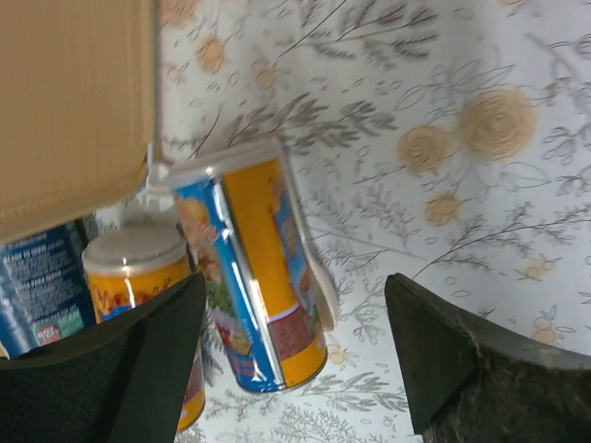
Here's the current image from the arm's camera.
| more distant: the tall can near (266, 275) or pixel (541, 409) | the tall can near (266, 275) |
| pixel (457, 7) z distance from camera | 20.1 centimetres |
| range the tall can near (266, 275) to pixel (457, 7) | 17.5 centimetres |
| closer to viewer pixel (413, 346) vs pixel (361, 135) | pixel (413, 346) |
